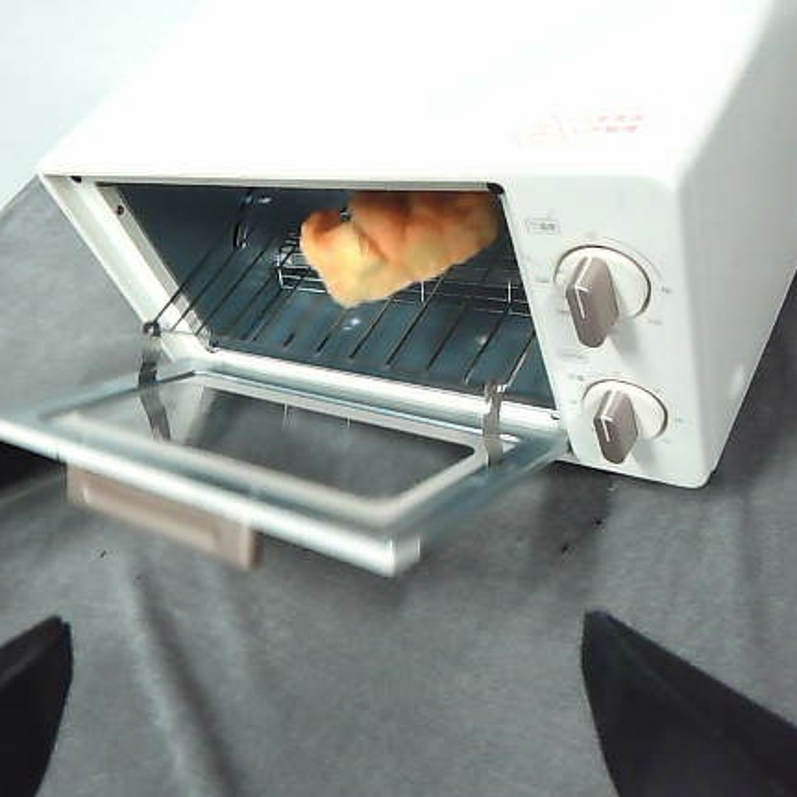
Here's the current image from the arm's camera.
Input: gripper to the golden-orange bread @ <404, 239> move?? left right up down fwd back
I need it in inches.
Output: 1.4 inches right, 0.8 inches up, 11.3 inches forward
